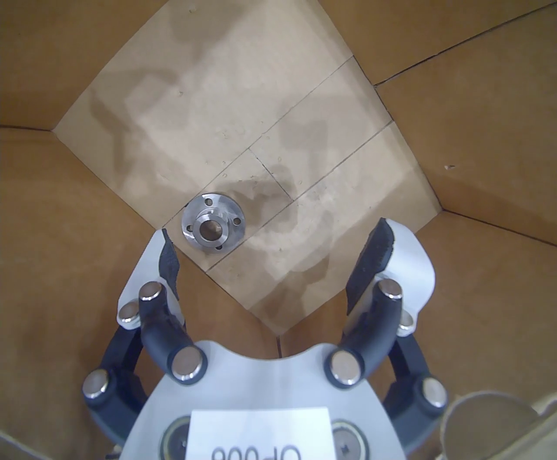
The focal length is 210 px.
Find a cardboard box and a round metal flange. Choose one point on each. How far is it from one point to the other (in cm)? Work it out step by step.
Cardboard box: pixel (217, 109), depth ≈ 16.2 cm
Round metal flange: pixel (213, 228), depth ≈ 19.1 cm
Difference across the image ≈ 9.5 cm
Depth difference = 19.1 − 16.2 = 2.9 cm
Total distance = √(difference across the image² + depth difference²) = √(9.5² + 2.9²) = 9.9 cm
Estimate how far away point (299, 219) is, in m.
0.196
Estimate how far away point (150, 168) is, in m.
0.171
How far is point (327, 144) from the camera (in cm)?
17.7
